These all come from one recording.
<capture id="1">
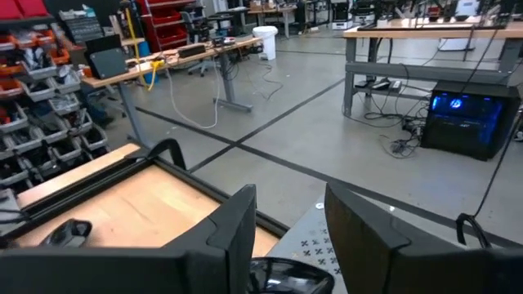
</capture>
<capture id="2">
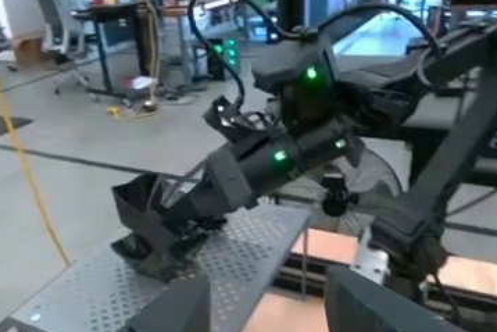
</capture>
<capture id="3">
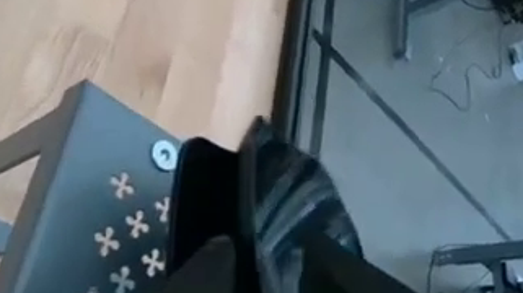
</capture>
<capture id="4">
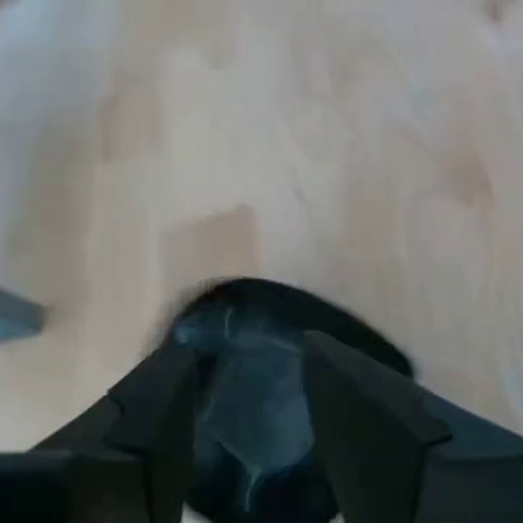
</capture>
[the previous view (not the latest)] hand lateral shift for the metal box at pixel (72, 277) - left 4cm
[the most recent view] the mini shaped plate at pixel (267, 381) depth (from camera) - 16cm
